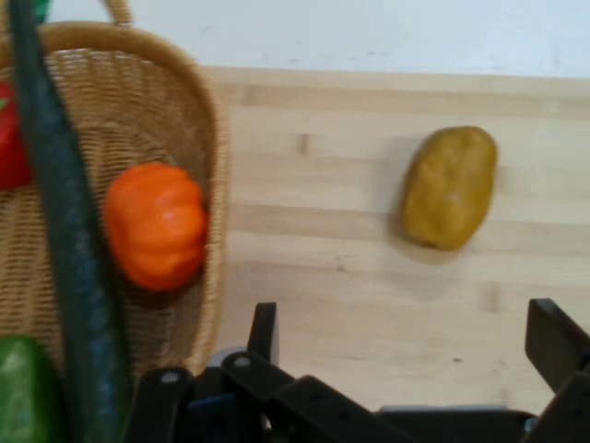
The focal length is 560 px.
Q: To have a horizontal scan of the image reach the red tomato near (11, 138) before the potato near (449, 187), should it begin at the left or right edge?
A: Left
Q: After a horizontal mirror of the image, is the potato near (449, 187) found to the right or left of the red tomato near (11, 138)?
A: Left
